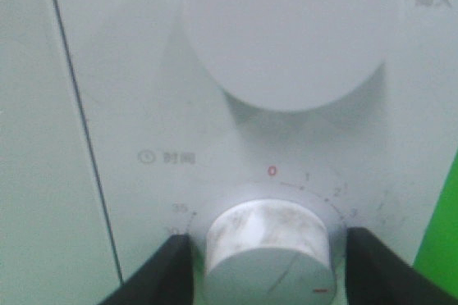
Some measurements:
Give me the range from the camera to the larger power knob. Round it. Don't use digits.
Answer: seven centimetres
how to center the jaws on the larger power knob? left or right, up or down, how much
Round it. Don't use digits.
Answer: right zero centimetres, up seven centimetres
